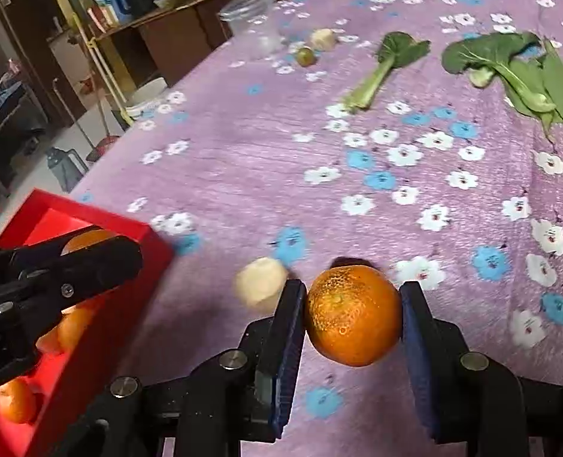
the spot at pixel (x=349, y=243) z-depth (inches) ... 8.7
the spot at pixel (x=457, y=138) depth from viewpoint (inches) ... 9.7
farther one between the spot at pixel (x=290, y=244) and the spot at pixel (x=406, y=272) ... spot at pixel (x=290, y=244)
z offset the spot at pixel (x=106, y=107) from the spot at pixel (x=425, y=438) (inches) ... 76.0
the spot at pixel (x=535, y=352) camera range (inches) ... 5.4
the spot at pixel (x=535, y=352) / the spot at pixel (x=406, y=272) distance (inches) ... 3.3
